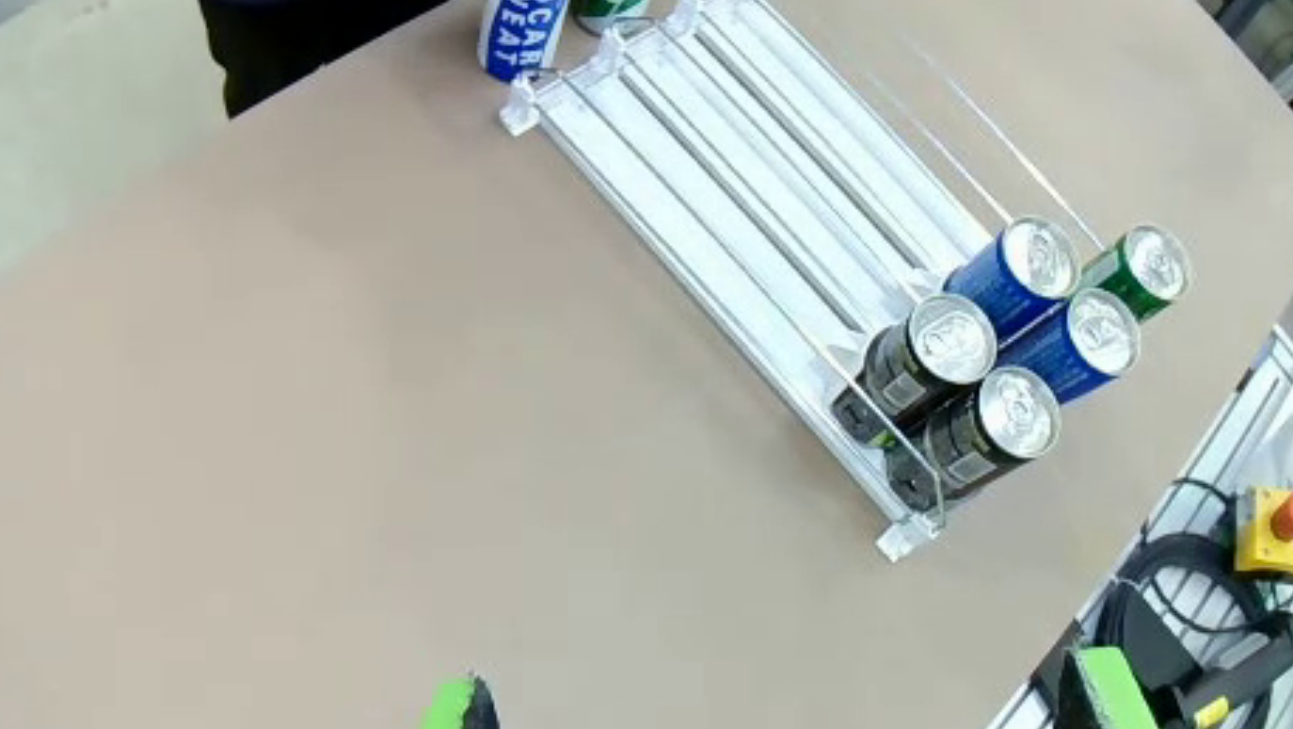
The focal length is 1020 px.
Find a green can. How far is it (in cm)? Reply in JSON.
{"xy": [1144, 269], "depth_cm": 56.9}
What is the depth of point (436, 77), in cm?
63.8
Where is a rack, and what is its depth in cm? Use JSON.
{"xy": [780, 190], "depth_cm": 67.8}
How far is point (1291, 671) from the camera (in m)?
0.85
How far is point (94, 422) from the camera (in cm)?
50.5
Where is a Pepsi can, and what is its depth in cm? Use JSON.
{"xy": [1088, 340], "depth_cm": 53.8}
